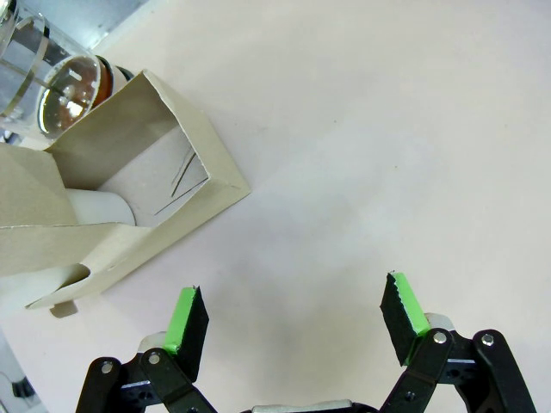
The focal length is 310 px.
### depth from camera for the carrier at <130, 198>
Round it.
Somewhere near 10 inches.

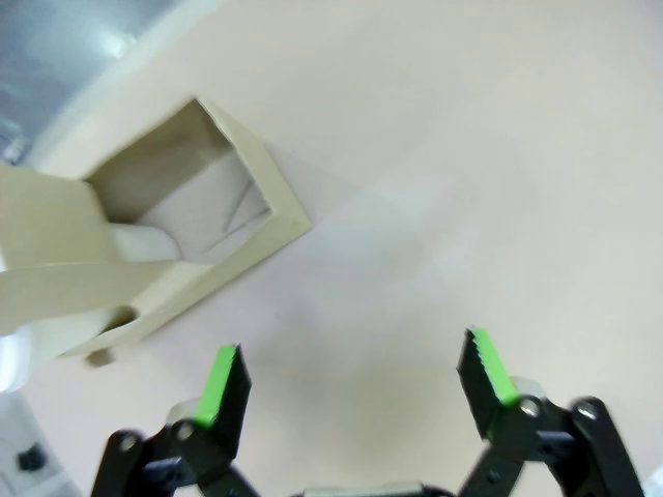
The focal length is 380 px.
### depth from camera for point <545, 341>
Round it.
Somewhere near 9 inches.

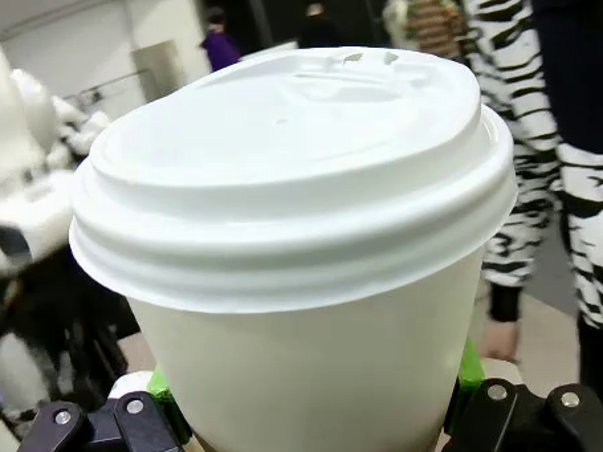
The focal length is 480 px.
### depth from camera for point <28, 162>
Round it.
Somewhere near 11 inches.

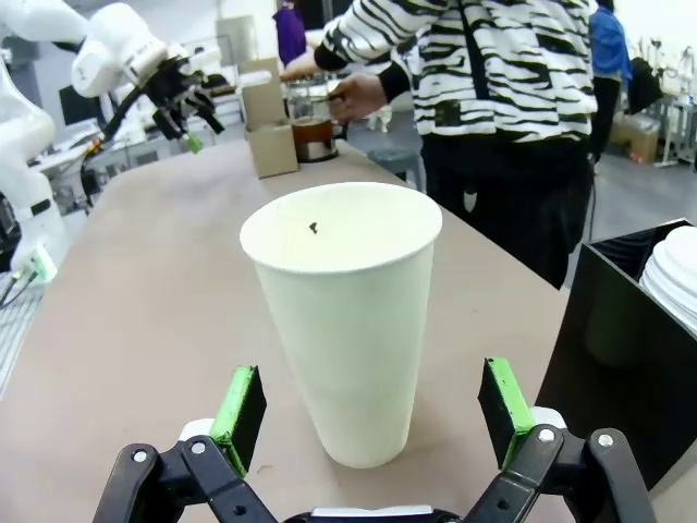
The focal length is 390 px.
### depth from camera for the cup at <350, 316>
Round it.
Somewhere near 6 inches.

